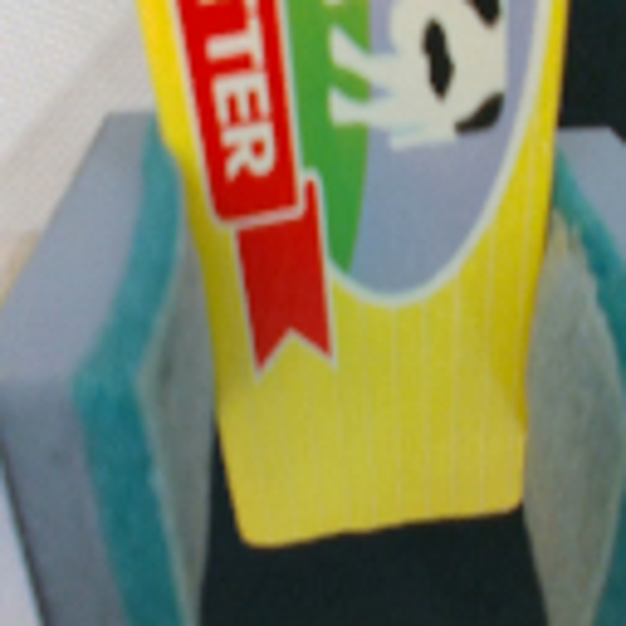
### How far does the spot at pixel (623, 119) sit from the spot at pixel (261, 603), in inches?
5.8 in

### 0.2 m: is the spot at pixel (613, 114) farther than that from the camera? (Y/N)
N

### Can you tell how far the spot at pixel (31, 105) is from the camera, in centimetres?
15.1 cm

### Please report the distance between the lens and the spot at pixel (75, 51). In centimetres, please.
14.6 cm

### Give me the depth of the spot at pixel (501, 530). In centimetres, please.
18.2 cm

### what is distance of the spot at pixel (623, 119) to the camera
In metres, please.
0.142 m

